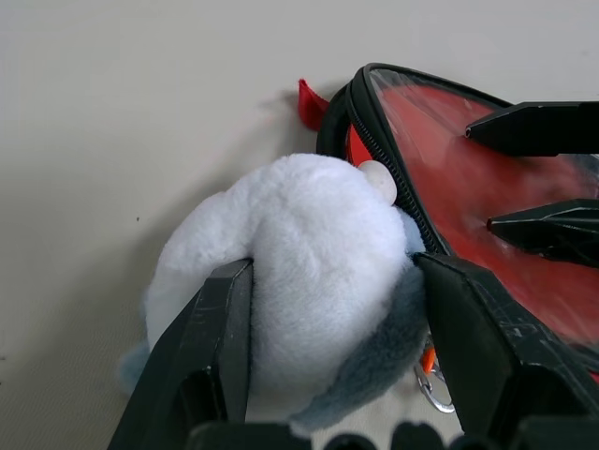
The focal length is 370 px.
(1) Find which of the surface at (541, 164) and the surface at (169, 251) lies farther from the camera.
Solution: The surface at (541, 164)
(2) Do you see a small plush toy anywhere?
Solution: Yep
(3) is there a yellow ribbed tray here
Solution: Nope
